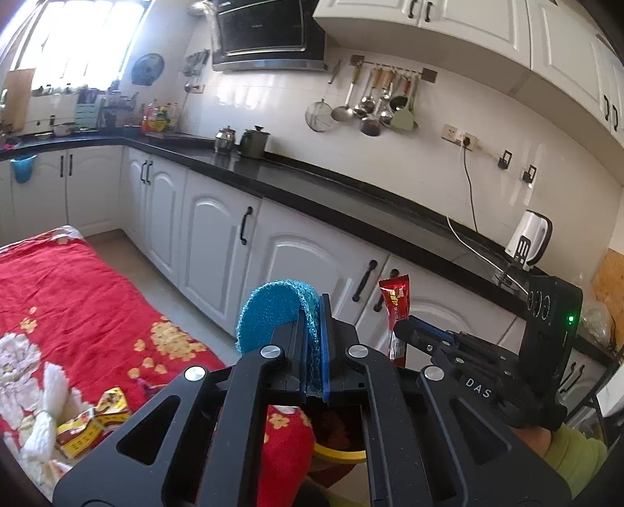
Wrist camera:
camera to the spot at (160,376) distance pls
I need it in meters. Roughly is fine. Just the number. 0.24
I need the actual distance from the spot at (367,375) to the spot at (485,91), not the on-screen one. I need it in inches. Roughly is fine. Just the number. 50
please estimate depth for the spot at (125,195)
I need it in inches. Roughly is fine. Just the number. 46
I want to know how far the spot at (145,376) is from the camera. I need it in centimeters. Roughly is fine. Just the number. 23
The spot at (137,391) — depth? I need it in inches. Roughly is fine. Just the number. 8
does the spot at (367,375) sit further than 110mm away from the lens no
